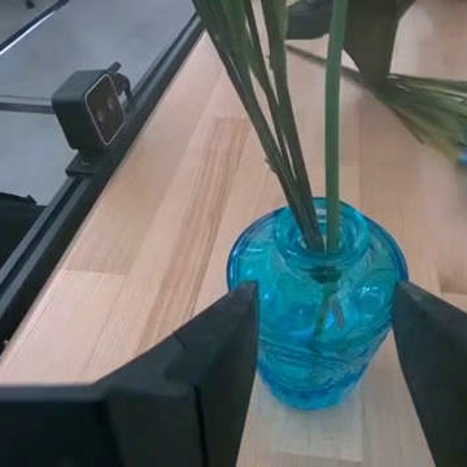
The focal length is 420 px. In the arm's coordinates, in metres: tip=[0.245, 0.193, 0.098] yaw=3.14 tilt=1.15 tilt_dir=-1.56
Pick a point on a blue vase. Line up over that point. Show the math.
Blue vase: pixel (315, 301)
Spot straight below the gripper: (329, 349)
Error right in the image: about -0.004 m
Error up in the image: about 0.011 m
Image right, in the arm's axes = (cos(yaw), sin(yaw)) = (cos(3.14), sin(3.14)) = (-1.000, 0.002)
Image up, in the arm's axes = (-sin(yaw), cos(yaw)) = (-0.002, -1.000)
Move = error right * image right + error up * image up = -0.004 * (-1.000, 0.002) + 0.011 * (-0.002, -1.000) = (0.004, -0.011) m
Goal = tip + move = (0.245, 0.193) + (0.004, -0.011) = (0.249, 0.182) m
Distance to move = sqrt(0.004^2 + (-0.011)^2) = 0.012 m
Lined up to begin with (within 0.02 m)? 0.012 < 0.02, so yes
